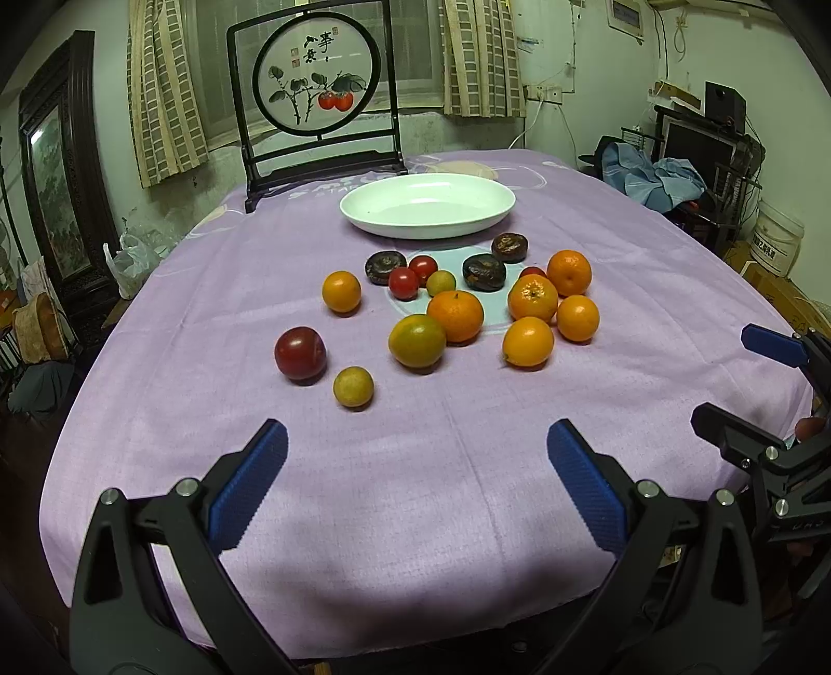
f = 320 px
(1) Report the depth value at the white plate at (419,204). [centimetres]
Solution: I'd say 47.2 centimetres.
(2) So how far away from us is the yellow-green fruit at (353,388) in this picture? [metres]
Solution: Roughly 0.196 metres.
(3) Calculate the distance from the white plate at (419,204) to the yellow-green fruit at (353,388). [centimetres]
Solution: They're about 36.3 centimetres apart.
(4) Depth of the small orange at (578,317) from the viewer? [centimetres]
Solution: Looks like 22.2 centimetres.
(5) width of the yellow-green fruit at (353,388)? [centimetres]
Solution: Around 2.6 centimetres, I'd say.
